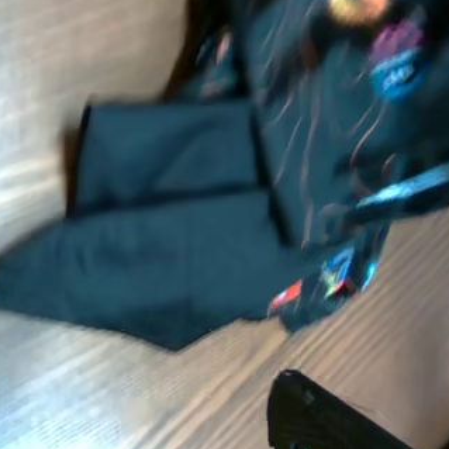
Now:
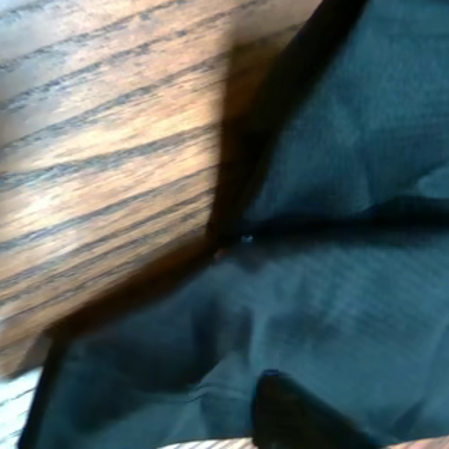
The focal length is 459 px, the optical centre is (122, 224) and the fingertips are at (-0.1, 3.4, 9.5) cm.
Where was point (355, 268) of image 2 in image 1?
[131, 219]
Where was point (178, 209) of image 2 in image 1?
[47, 201]
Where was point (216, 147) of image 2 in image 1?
[61, 172]
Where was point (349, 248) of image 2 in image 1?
[124, 213]
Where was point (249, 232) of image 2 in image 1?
[80, 207]
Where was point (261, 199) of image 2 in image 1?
[79, 195]
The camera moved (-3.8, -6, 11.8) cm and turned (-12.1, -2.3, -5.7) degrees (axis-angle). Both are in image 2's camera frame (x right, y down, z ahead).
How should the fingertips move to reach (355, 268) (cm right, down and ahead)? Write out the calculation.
Match in image 1: (131, 219)
Lens distortion: small
Corrected for the turn = (131, 219) rotated by (12.1, 2.3, 5.7) degrees = (155, 122)
Disparity in x = 155 - 355 = -200 px
Pixels from centre = 155 - 122 = 33 px
Depth = (focal length * move right - pixels from centre * move ahead) / disparity = (459 * (-3.8) - 33 * 11.8) / (-200) = (-1744.2 - 389.4) / (-200) = -2133.6 / (-200) = 10.7 cm
Right of the camera = (x - centre x) * depth / focal length = (355 - 122) * 10.7 / 459 = 5.4 cm
Down from the camera = (y - centre y) * depth / focal length = (268 - 224) * 10.7 / 459 = 1.0 cm
Offset = (right, down, depth) - fingertips = (5.4, 1.0, 10.7) - (-0.1, 3.4, 9.5) = (5.5, -2.4, 1.2) cm
Between the fingers? no
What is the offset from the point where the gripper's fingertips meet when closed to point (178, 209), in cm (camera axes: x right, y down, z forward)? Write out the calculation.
Match in image 1: (47, 201)
Lens distortion: small
Corrected for the turn = (47, 201) rotated by (12.1, 2.3, 5.7) degrees = (71, 95)
Disparity in y = 95 - 209 = -114 px
Pixels from centre = 95 - 224 = -129 px
Depth = (focal length * move down - pixels from centre * move ahead) / disparity = (459 * (-6) - (-129) * 11.8) / (-114) = (-2754 - (-1522.2)) / (-114) = -1231.8 / (-114) = 10.8 cm
Right of the camera = (x - centre x) * depth / focal length = (178 - 122) * 10.8 / 459 = 1.3 cm
Down from the camera = (y - centre y) * depth / focal length = (209 - 224) * 10.8 / 459 = -0.4 cm
Offset = (right, down, depth) - fingertips = (1.3, -0.4, 10.8) - (-0.1, 3.4, 9.5) = (1.4, -3.8, 1.3) cm
Between the fingers? no
